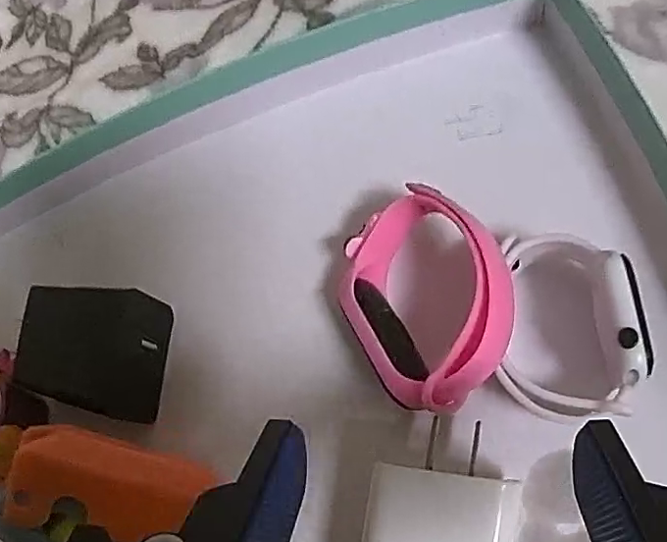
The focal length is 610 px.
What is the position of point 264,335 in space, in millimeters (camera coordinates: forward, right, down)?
(200, -23, 21)

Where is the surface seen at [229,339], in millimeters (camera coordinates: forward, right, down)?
(202, -36, 23)

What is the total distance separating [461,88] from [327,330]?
0.100 metres

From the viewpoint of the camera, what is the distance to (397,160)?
0.208 metres

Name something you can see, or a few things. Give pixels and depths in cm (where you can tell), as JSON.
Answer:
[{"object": "pink band", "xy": [427, 302]}, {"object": "tray floor", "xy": [238, 154], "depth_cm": 22.3}, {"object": "white watch", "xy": [593, 329]}]

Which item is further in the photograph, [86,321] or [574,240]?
[86,321]

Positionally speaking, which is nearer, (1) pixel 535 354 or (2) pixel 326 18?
(1) pixel 535 354

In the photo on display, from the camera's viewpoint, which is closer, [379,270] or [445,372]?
[445,372]

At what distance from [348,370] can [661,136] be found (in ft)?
0.403

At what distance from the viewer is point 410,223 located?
0.608 ft

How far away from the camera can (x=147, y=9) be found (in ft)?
0.868

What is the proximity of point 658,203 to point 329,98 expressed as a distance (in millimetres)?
124

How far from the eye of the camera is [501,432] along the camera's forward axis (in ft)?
0.568

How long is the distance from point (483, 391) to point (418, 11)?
0.434ft

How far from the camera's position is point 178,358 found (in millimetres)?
205

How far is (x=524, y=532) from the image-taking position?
0.163 metres

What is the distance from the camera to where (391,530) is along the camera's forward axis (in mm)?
147

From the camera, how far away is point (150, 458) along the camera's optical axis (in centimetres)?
16.5
